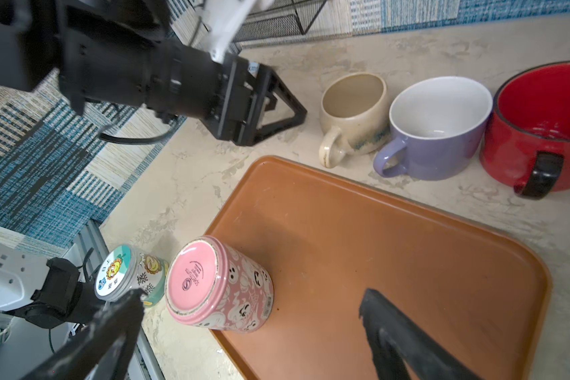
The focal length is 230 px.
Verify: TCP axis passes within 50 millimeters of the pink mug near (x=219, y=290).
no

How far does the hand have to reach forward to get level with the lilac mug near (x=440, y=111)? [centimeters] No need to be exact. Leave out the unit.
22

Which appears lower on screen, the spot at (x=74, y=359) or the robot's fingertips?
the spot at (x=74, y=359)

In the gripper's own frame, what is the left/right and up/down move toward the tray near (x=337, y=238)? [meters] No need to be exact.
right 0.12 and down 0.12

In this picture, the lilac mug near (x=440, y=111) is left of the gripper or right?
right

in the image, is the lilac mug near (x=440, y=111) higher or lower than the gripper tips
higher

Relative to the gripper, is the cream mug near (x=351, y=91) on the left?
no

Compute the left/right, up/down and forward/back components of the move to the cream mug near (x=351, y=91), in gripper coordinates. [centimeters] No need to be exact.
right 15, up 4 and forward 30

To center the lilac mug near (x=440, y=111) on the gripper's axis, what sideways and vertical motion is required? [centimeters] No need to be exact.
right 24 and up 3

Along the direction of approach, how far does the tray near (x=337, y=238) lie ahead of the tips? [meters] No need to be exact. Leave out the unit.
0.17

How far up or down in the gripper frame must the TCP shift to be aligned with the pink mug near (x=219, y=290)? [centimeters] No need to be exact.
down 10

